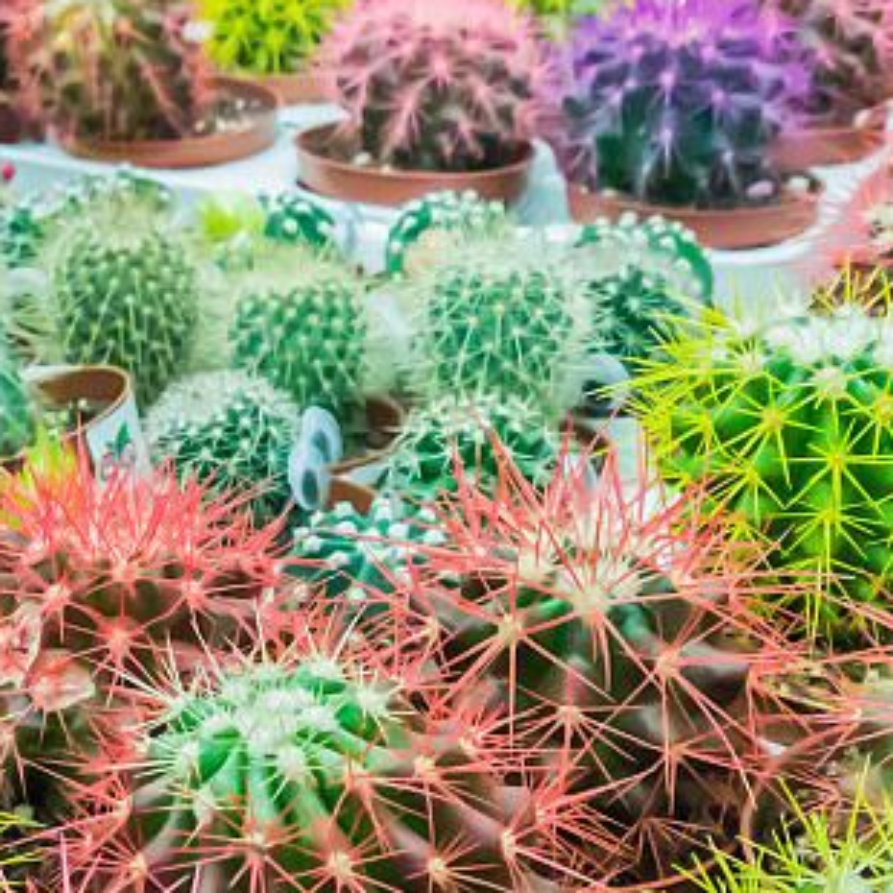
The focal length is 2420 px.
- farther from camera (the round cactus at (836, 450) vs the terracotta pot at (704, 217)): the terracotta pot
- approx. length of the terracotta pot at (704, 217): 88 mm
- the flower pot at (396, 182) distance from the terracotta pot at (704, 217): 121 mm
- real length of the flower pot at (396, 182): 88 mm
